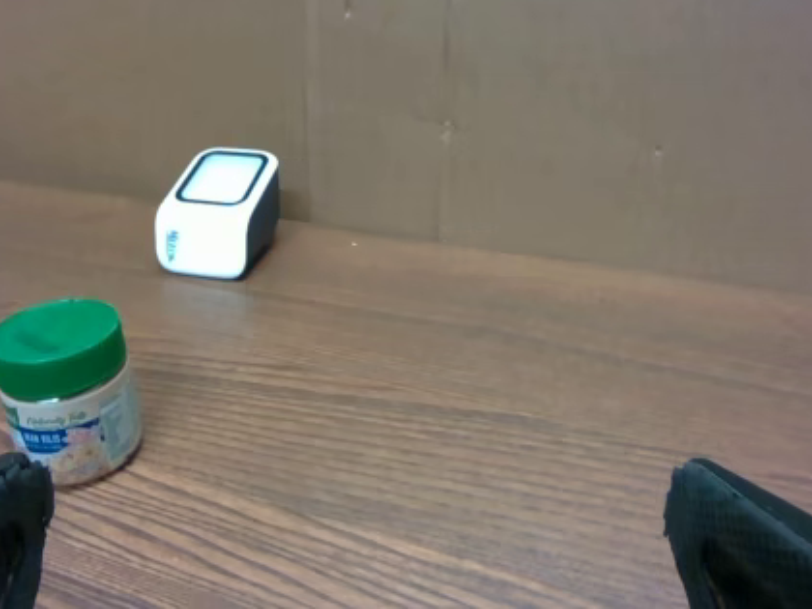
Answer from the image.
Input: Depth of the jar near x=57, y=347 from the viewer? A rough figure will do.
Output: 32 cm
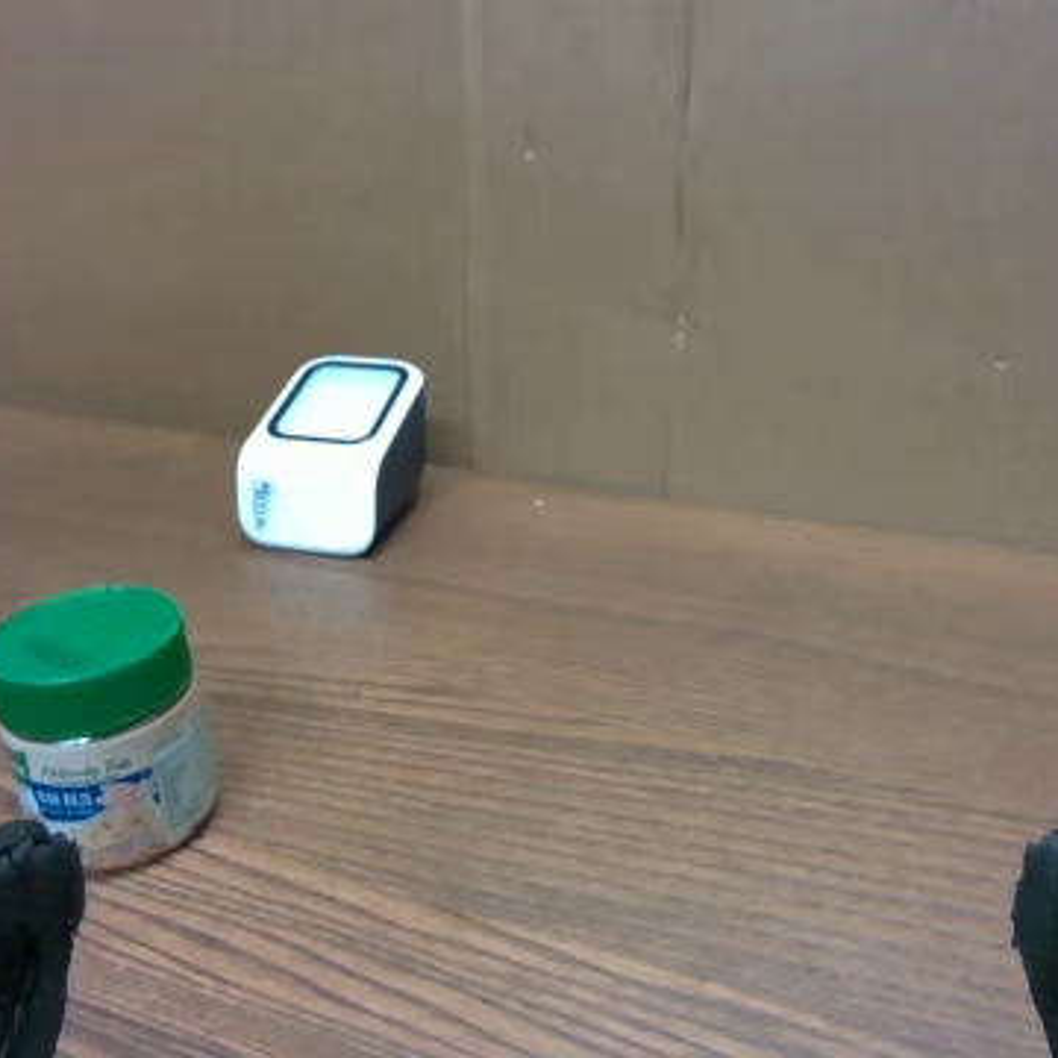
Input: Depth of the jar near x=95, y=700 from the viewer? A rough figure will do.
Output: 31 cm
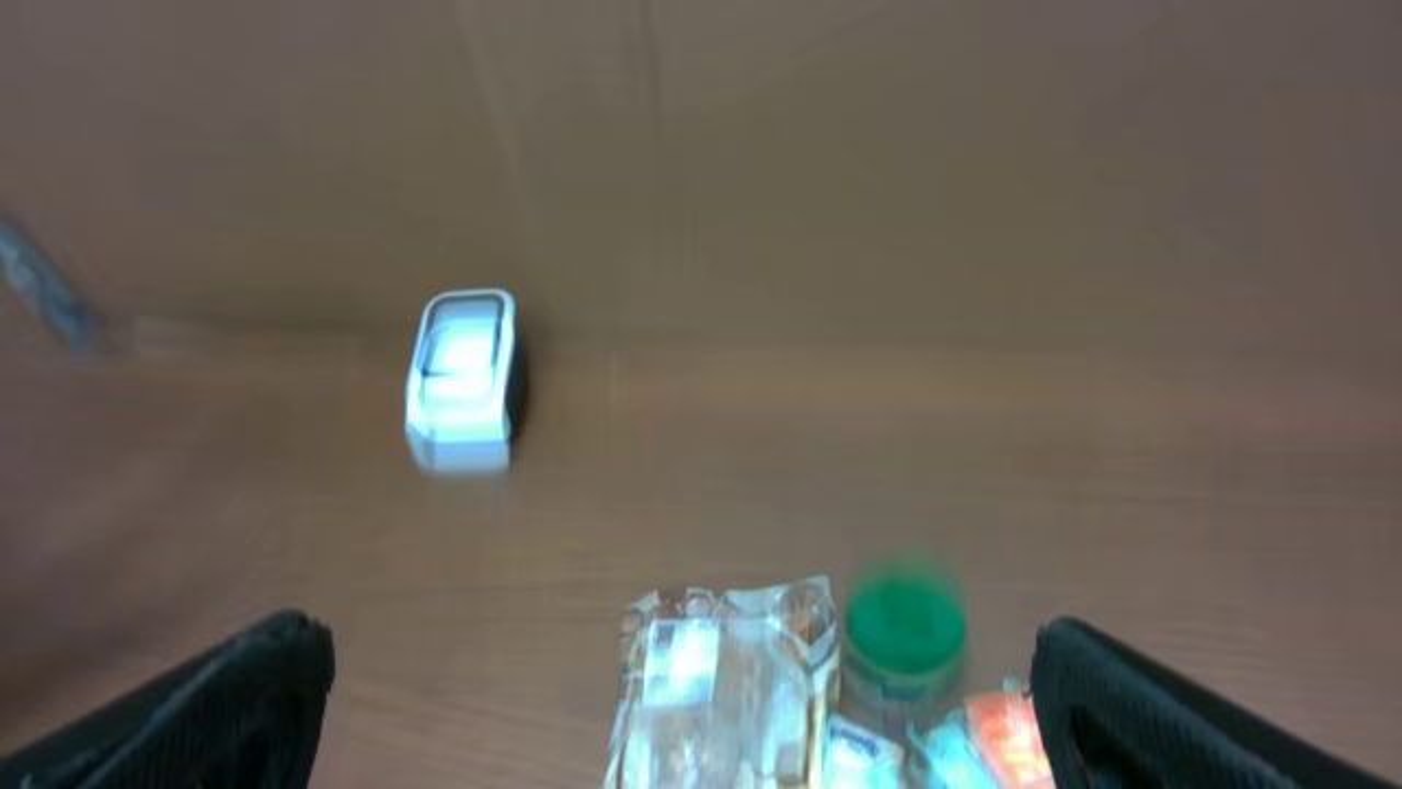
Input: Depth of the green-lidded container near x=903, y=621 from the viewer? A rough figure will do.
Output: 39 cm
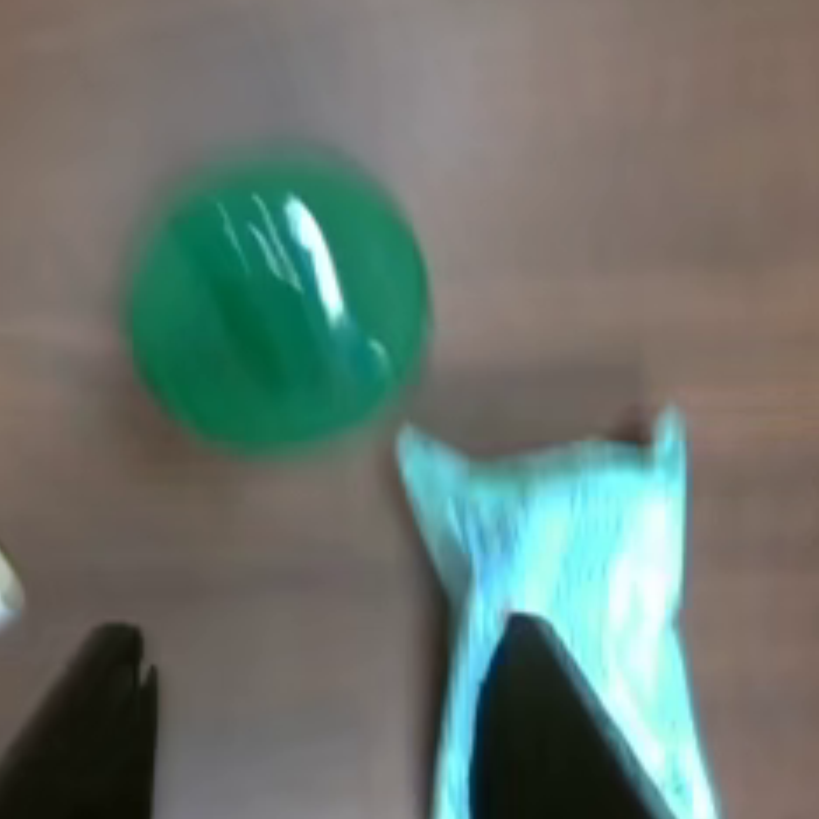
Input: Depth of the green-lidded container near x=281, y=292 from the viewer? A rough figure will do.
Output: 24 cm
